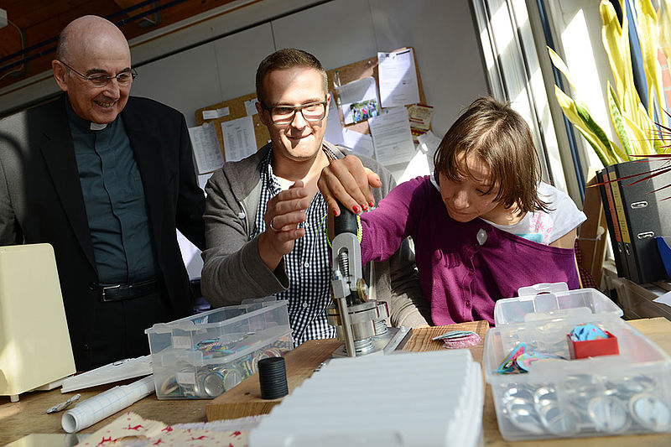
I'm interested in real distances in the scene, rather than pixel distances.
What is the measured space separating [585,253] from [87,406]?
1688 mm

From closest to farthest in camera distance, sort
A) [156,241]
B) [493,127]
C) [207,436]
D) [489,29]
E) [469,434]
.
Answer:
[469,434], [207,436], [493,127], [156,241], [489,29]

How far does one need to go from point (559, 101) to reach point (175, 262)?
4.70ft

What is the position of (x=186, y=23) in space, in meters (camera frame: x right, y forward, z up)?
(-1.08, 3.76, 1.45)

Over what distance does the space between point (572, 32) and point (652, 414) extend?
5.95 feet

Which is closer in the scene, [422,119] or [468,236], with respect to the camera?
[468,236]

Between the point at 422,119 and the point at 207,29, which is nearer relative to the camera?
the point at 422,119

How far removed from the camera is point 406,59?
3.15 metres

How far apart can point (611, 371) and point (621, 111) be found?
3.83 feet

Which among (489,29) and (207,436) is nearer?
(207,436)

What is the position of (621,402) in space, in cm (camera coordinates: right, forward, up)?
(31, 56, -19)

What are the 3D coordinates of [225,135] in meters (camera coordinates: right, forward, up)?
(-0.79, 3.70, 0.63)

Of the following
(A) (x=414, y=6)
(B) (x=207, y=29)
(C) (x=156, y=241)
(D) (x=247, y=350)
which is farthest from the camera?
(B) (x=207, y=29)

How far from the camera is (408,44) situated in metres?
3.17

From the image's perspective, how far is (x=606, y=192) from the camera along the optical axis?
58.7 inches

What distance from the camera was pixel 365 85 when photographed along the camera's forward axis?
10.7 feet

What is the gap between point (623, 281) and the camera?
1.58 m

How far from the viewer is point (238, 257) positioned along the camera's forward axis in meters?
1.31

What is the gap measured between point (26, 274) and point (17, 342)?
16 centimetres

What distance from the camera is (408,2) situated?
3.15 m

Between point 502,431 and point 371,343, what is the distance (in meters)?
0.36

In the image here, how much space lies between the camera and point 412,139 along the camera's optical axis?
10.4 feet

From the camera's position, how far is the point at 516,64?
2434 mm
